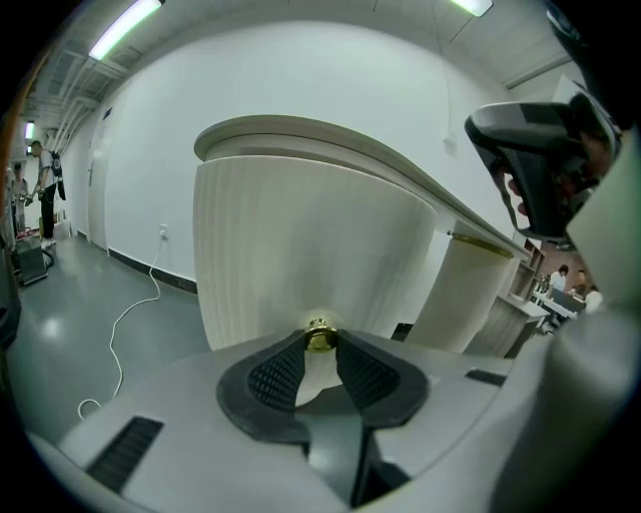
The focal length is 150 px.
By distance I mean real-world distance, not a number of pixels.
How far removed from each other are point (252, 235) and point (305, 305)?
64 millimetres

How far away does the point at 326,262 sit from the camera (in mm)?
107

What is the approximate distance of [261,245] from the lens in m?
0.10

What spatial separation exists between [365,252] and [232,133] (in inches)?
7.88

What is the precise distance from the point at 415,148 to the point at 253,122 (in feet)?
3.04

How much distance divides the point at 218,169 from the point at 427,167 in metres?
1.00

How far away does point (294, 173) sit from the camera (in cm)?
9.1

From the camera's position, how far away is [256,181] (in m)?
0.09

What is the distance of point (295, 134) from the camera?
0.411 ft

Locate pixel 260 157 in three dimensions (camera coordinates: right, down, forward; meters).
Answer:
(-0.040, -0.066, 0.087)

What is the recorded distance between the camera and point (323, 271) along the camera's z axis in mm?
108

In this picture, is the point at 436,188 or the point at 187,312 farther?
the point at 187,312

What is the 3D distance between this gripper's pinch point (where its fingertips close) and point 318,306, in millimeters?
18

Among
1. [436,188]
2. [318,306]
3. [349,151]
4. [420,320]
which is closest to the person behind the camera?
[318,306]

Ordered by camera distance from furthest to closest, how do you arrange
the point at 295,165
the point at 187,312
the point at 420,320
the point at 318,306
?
the point at 187,312 → the point at 420,320 → the point at 318,306 → the point at 295,165

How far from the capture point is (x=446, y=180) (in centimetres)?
68.8

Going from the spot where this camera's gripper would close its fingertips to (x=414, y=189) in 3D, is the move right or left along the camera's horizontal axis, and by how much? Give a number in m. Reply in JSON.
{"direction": "right", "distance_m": 0.124}

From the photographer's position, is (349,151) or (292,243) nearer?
(292,243)

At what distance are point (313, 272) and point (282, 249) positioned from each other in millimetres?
27

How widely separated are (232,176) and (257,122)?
0.08 m

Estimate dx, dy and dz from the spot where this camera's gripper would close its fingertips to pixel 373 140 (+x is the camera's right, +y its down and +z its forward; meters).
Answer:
(0.044, -0.170, 0.015)

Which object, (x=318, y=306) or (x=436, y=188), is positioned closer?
(x=318, y=306)

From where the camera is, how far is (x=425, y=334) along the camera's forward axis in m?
0.61

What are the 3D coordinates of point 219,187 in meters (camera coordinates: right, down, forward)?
(-0.075, -0.051, 0.094)

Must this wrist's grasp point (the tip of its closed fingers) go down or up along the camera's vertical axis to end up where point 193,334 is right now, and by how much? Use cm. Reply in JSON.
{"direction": "down", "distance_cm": 39.1}

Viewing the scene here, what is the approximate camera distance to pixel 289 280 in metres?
0.11

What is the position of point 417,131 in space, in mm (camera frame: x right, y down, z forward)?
(546, -708, 621)
